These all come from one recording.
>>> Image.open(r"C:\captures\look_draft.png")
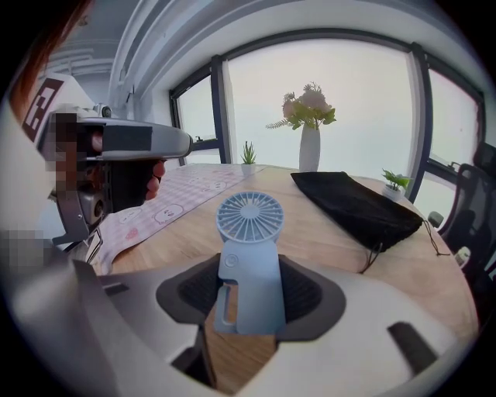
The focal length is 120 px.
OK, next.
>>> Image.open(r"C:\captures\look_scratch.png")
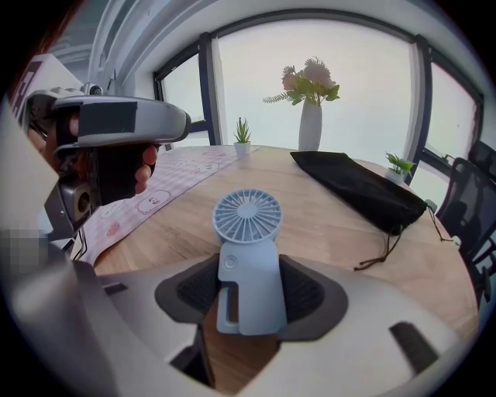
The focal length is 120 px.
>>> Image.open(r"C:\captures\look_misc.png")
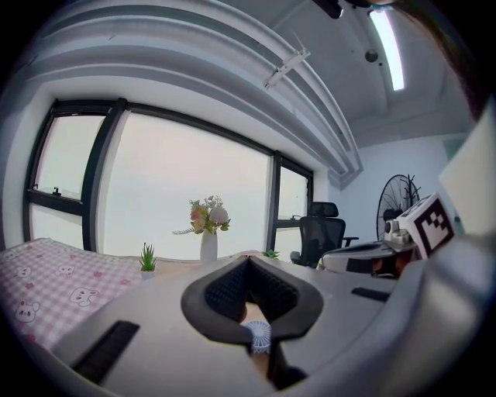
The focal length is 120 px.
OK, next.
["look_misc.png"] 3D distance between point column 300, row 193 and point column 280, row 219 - 23.7 in.
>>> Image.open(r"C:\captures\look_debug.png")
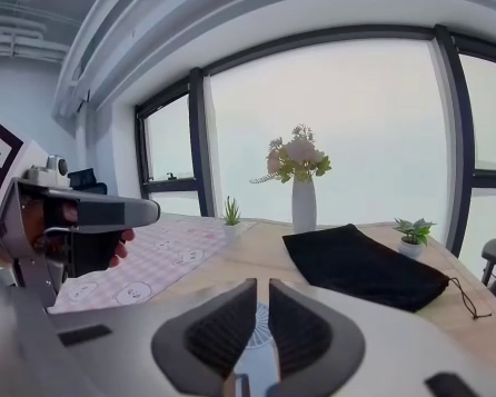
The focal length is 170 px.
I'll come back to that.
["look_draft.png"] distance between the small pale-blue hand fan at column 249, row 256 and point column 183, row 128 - 75.9 in.
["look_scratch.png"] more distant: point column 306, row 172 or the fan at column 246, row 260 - Point column 306, row 172.
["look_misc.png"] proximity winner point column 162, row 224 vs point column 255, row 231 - Point column 162, row 224.
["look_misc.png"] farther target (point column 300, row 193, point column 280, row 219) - Point column 300, row 193.
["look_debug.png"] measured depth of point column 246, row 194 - 48.2 in.
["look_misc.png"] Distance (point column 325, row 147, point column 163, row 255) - 91.9 in.
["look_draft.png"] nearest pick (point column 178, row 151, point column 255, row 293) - Point column 255, row 293.
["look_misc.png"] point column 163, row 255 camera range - 30.7 in.
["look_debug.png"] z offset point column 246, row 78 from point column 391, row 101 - 15.1 in.
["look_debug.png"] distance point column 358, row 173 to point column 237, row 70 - 43.0 in.
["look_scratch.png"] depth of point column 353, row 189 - 7.7 in.
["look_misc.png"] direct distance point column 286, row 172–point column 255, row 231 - 36.3 in.
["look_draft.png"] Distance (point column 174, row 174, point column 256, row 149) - 29.3 in.
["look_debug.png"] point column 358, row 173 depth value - 32.8 in.
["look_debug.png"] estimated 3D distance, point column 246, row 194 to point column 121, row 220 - 43.2 in.
